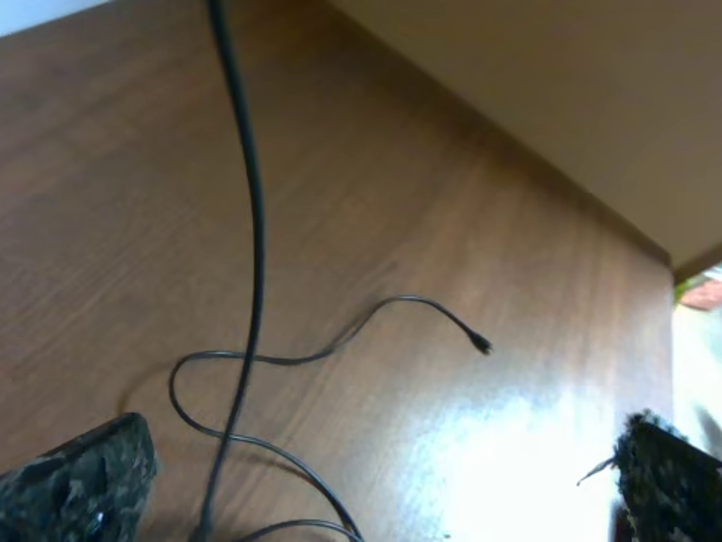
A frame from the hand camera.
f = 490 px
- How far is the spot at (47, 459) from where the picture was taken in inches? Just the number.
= 3.0
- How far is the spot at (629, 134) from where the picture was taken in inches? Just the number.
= 25.5
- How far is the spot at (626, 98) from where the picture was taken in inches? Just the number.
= 24.5
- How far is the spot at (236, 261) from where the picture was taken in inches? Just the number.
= 17.2
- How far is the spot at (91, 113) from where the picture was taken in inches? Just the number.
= 18.3
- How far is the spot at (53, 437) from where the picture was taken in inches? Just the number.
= 12.5
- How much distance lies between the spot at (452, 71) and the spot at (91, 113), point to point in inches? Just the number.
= 18.9
